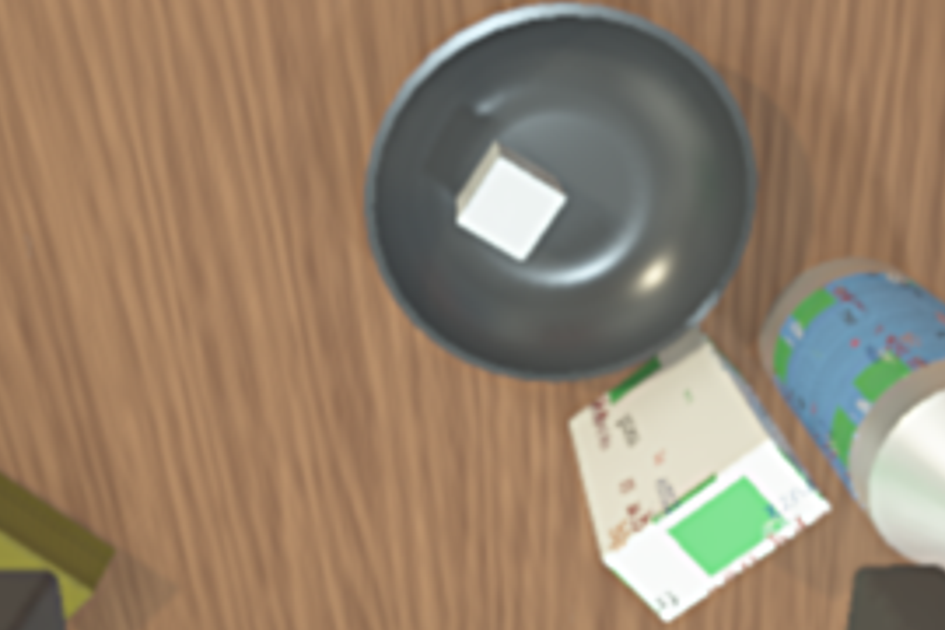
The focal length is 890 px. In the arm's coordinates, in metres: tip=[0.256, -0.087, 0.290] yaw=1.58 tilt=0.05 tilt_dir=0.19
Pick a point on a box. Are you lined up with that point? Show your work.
Box: at (687, 474)
Where the gripper would land: (451, 138)
Offset right in the image ≈ 0.070 m
Offset up in the image ≈ -0.089 m
Image right, in the arm's axes = (cos(yaw), sin(yaw)) = (cos(1.58), sin(1.58)) = (-0.009, 1.000)
Image up, in the arm's axes = (-sin(yaw), cos(yaw)) = (-1.000, -0.009)
Move = offset right × image right + offset up × image up = 0.070 × (-0.009, 1.000) + (-0.089) × (-1.000, -0.009) = (0.088, 0.071) m
Goal = tip + move = (0.256, -0.087) + (0.088, 0.071) = (0.344, -0.016) m
Distance to move = √(0.088² + 0.071²) = 0.113 m
Lined up (within 0.02 m)? 0.113 ≥ 0.02, so no
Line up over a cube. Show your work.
Cube: at (509, 201)
Where the gripper would land: (451, 138)
Offset right in the image ≈ 0.018 m
Offset up in the image ≈ -0.015 m
Image right, in the arm's axes = (cos(yaw), sin(yaw)) = (cos(1.58), sin(1.58)) = (-0.009, 1.000)
Image up, in the arm's axes = (-sin(yaw), cos(yaw)) = (-1.000, -0.009)
Move = offset right × image right + offset up × image up = 0.018 × (-0.009, 1.000) + (-0.015) × (-1.000, -0.009) = (0.015, 0.018) m
Goal = tip + move = (0.256, -0.087) + (0.015, 0.018) = (0.271, -0.069) m
Distance to move = √(0.015² + 0.018²) = 0.023 m
Lined up before moving (within 0.02 m)? 0.023 ≥ 0.02, so no
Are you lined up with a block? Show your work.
Block: at (1, 540)
Where the gripper would land: (451, 138)
Offset right in the image ≈ -0.163 m
Offset up in the image ≈ -0.143 m
Image right, in the arm's axes = (cos(yaw), sin(yaw)) = (cos(1.58), sin(1.58)) = (-0.009, 1.000)
Image up, in the arm's axes = (-sin(yaw), cos(yaw)) = (-1.000, -0.009)
Move = offset right × image right + offset up × image up = -0.163 × (-0.009, 1.000) + (-0.143) × (-1.000, -0.009) = (0.144, -0.162) m
Goal = tip + move = (0.256, -0.087) + (0.144, -0.162) = (0.400, -0.249) m
Distance to move = √(0.144² + (-0.162)²) = 0.217 m
Lined up (within 0.02 m)? 0.217 ≥ 0.02, so no
